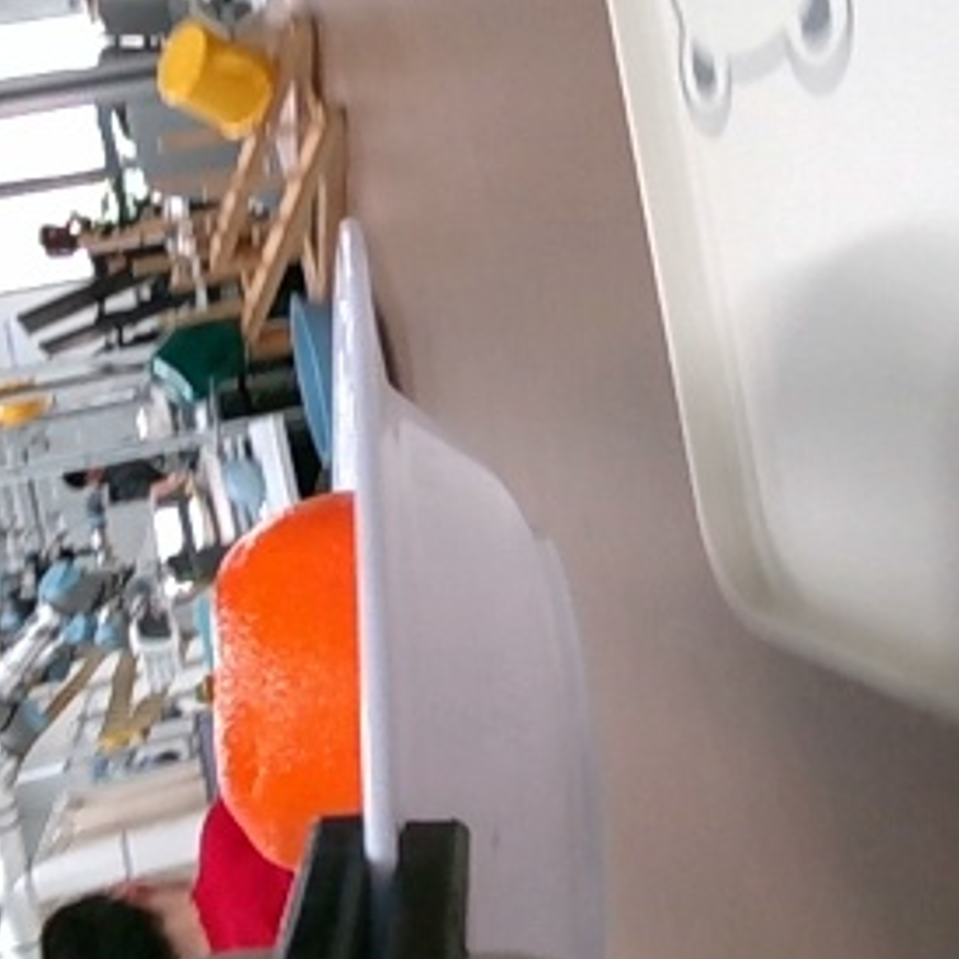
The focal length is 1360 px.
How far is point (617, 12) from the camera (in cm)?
43.6
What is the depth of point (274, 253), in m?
1.13
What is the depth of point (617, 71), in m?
0.48
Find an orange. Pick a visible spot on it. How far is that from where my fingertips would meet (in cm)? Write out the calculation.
Where the fingertips would meet: pixel (392, 887), depth ≈ 16.4 cm
Orange: pixel (288, 694), depth ≈ 21.7 cm
Forward = object depth - fingertip depth = 21.7 - 16.4 = 5.3 cm
Right of the fingertips ≈ -2.0 cm
Down from the fingertips ≈ -1.2 cm
Distance = √(forward² + right² + down²) = √(5.3² + (-2.0)² + (-1.2)²) = 5.8 cm
